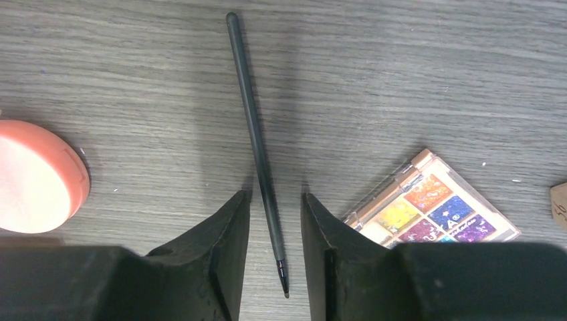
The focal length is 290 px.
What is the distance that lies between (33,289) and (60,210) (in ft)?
0.424

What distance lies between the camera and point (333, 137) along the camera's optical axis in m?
0.134

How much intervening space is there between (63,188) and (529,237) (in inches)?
9.66

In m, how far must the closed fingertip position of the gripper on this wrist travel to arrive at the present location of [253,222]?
0.020

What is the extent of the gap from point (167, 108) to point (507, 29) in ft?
0.467

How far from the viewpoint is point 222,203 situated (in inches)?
6.02

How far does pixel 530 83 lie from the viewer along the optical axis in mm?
122

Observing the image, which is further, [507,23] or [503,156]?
[503,156]

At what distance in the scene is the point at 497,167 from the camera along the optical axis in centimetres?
14.2

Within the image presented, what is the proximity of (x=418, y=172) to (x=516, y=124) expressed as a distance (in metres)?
0.049

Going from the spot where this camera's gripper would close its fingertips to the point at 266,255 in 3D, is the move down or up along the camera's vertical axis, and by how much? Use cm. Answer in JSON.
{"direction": "down", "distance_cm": 3.6}

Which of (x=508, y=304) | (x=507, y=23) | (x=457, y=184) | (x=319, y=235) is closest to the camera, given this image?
(x=508, y=304)

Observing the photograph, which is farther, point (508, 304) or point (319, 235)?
point (319, 235)

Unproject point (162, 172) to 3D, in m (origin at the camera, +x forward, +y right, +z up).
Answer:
(0.143, -0.058, -0.004)

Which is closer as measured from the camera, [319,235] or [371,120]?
[319,235]

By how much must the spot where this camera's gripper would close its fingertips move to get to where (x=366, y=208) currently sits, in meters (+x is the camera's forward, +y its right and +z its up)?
(0.001, 0.048, -0.005)

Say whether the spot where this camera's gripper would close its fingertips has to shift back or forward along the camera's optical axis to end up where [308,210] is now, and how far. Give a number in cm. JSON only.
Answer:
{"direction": "back", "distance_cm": 3.1}

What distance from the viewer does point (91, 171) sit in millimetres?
143

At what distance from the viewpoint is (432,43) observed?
114mm

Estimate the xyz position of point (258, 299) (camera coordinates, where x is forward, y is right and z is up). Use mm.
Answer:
(191, -14, -90)

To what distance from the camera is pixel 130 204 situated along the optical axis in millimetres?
153

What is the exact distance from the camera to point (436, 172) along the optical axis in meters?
0.134

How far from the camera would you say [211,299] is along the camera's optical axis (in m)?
0.063

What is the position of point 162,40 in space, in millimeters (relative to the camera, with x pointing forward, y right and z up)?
(114, -47, 49)

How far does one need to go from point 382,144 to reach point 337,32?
0.055 metres

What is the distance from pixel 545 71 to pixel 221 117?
0.454 feet

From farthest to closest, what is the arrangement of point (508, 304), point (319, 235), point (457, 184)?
1. point (457, 184)
2. point (319, 235)
3. point (508, 304)
